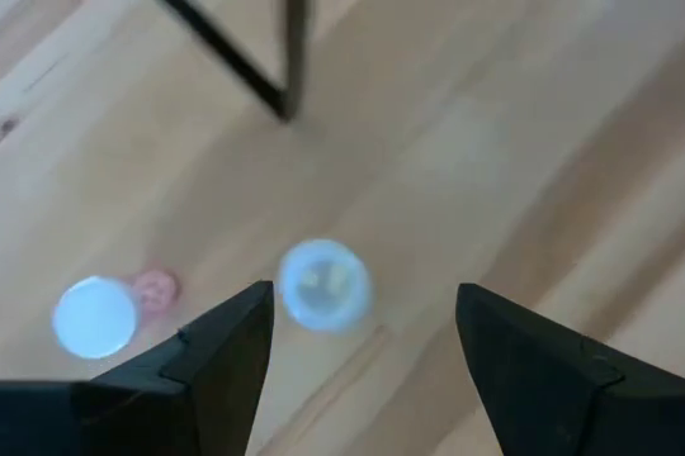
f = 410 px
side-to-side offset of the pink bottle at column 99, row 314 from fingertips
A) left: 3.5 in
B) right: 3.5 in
A)
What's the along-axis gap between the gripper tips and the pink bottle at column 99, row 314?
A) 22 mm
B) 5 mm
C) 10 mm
A)
